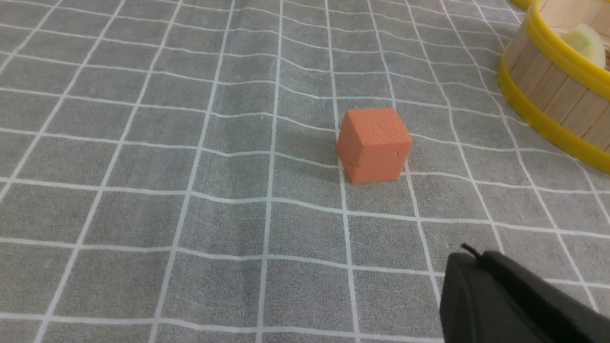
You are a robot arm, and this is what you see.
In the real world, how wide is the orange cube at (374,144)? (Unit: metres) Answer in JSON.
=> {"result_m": 0.053}
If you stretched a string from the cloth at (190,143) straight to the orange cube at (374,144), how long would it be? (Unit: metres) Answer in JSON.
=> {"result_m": 0.119}
